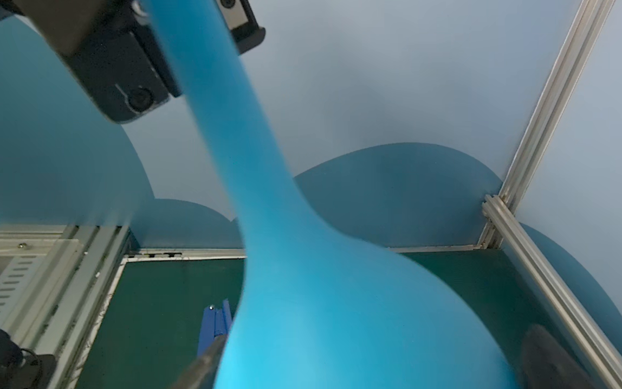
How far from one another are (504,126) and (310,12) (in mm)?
420

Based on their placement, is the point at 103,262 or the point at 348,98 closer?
the point at 348,98

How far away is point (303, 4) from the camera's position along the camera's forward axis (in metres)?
0.50

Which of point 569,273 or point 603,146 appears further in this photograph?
point 569,273

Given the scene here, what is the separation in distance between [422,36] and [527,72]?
0.720 ft

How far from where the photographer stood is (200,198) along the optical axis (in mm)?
691

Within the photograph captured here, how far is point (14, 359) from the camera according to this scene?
16.52 inches

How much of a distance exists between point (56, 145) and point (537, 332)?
68.8 centimetres

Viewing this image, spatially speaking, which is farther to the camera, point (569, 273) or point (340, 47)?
point (569, 273)

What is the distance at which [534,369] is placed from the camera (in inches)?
3.25

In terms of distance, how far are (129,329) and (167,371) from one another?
0.277 feet

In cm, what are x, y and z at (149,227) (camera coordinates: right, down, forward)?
(-27.8, 4.6, 71.7)

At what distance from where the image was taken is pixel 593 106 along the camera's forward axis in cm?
54.0

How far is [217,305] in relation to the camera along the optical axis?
607mm

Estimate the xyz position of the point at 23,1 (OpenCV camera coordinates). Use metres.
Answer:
(-0.069, -0.045, 0.097)

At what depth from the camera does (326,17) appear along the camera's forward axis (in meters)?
0.52

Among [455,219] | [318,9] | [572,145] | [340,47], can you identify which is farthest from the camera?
[455,219]

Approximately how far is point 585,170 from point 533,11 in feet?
0.88

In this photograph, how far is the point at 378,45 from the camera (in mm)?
544

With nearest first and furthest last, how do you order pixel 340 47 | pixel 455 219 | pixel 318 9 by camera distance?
pixel 318 9
pixel 340 47
pixel 455 219

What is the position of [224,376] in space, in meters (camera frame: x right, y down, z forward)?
(-0.015, 0.031, 0.078)

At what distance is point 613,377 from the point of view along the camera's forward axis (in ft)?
1.56

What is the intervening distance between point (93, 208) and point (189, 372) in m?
0.68
